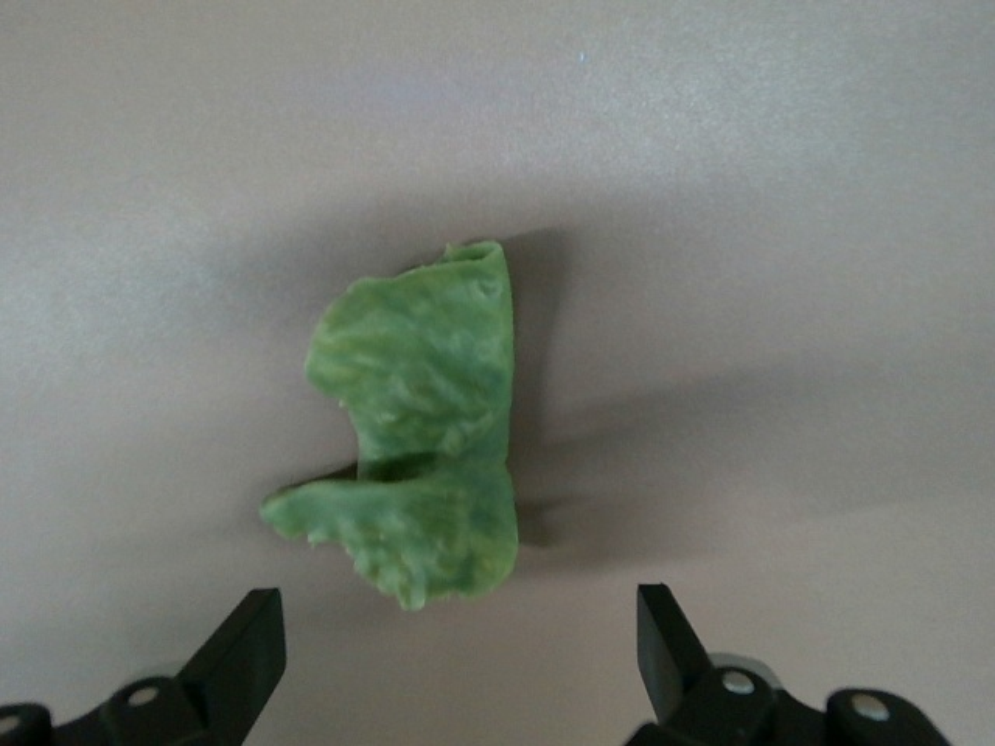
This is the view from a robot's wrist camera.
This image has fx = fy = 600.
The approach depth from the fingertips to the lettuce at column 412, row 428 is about 1.4 inches.
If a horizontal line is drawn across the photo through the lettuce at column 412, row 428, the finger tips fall below it.
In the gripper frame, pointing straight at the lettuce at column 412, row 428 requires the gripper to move up.
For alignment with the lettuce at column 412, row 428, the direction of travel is left.
